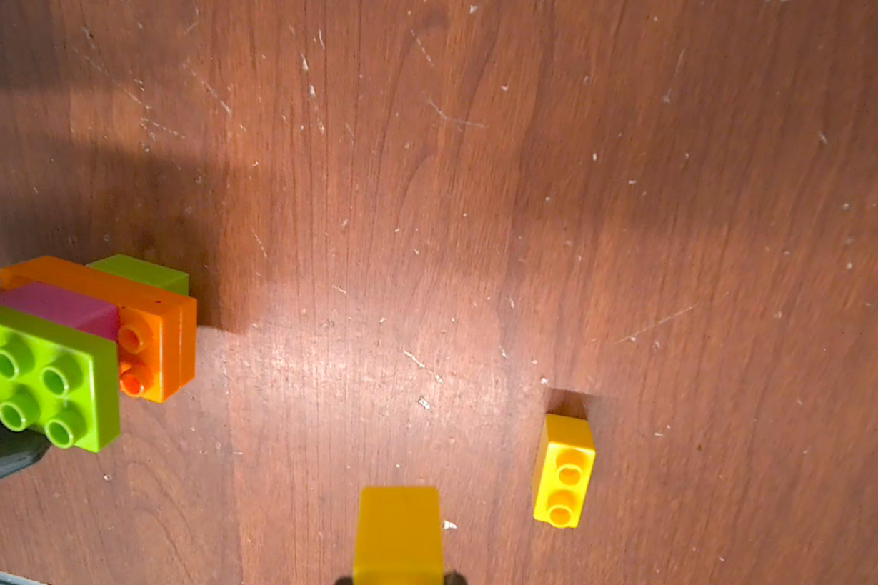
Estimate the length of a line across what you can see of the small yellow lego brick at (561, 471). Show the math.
True size ≈ 1.7 cm
Edge pixels: (536, 466), (589, 477)
Size in pixels = sqrt((589 - 536)^2 + (477 - 466)^2) = 54 px
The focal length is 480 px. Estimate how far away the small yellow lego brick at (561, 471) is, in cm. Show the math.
Depth = focal length * true size / size in pixels = 480 * 1.7 / 54 = 15.1 cm
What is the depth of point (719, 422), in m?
0.17
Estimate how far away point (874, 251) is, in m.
0.14
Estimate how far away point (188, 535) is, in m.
0.25
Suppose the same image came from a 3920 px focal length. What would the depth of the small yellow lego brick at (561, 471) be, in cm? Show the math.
Depth = focal length * true size / size in pixels = 3920 * 1.7 / 54 = 123.4 cm
